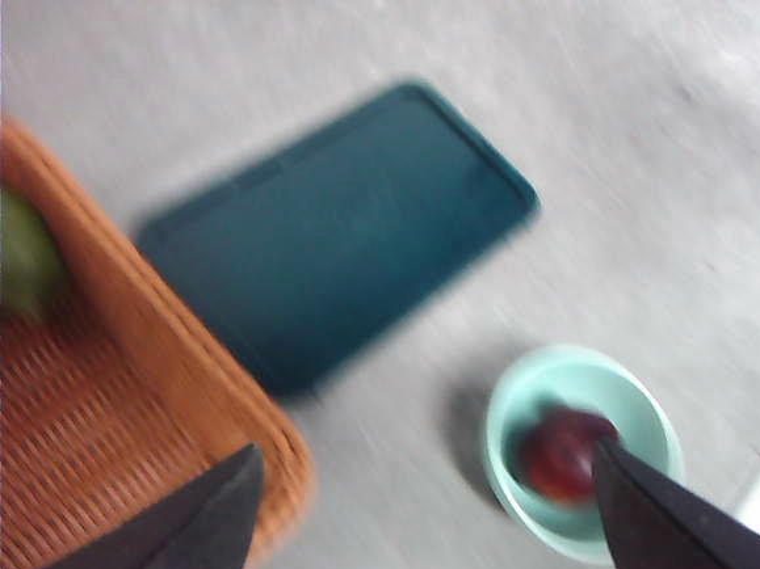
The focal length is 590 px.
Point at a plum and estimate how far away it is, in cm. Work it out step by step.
Location: (558, 451)
Edges: (545, 497), (582, 410)
Size in pixels = √((582 − 545)² + (497 − 410)²) = 95 px
Real size ≈ 5.7 cm
Distance from the camera = focal length × real size / size in pixels = 590 × 5.7 / 95 = 35.4 cm
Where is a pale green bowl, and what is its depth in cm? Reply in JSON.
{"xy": [575, 376], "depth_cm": 39.5}
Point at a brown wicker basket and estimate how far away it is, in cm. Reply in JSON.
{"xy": [126, 400], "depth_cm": 33.8}
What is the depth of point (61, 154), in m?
0.399
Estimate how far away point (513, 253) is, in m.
0.460
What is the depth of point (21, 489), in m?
0.307
